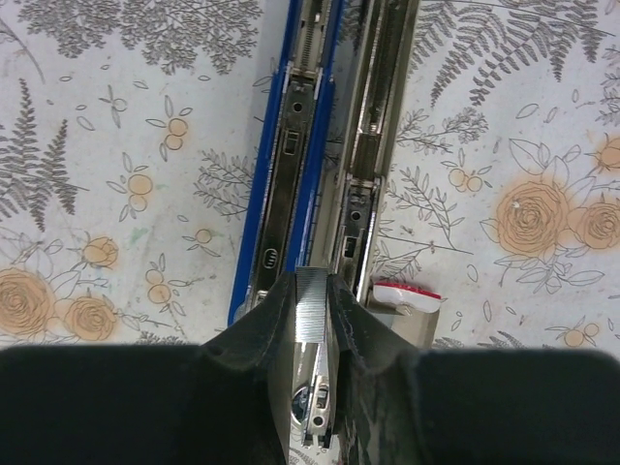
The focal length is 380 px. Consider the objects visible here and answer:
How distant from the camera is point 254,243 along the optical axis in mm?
195

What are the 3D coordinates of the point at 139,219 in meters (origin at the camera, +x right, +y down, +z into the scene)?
(-0.094, -0.009, 0.204)

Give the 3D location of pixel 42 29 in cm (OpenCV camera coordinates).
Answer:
(-13.6, -10.4, 18.8)

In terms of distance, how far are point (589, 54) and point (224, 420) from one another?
9.59 inches

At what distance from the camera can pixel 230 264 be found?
20.9cm

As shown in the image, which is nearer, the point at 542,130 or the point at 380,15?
the point at 380,15

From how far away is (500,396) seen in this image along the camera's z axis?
3.1 centimetres

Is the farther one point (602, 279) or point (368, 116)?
point (602, 279)

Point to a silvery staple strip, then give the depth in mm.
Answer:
(311, 305), 141 mm

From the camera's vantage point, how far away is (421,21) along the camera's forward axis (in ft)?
0.624

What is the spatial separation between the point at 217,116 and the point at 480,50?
5.51 inches

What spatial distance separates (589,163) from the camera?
20.3 cm

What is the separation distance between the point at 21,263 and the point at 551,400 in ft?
0.828

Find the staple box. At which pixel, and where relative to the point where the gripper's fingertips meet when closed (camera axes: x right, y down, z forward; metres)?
(407, 302), offset (0.052, 0.017, 0.058)

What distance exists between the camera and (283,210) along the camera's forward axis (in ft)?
0.581

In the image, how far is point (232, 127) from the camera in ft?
0.647

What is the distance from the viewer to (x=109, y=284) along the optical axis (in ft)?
0.689

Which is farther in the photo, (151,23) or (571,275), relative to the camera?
(571,275)

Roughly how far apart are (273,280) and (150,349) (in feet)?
0.487
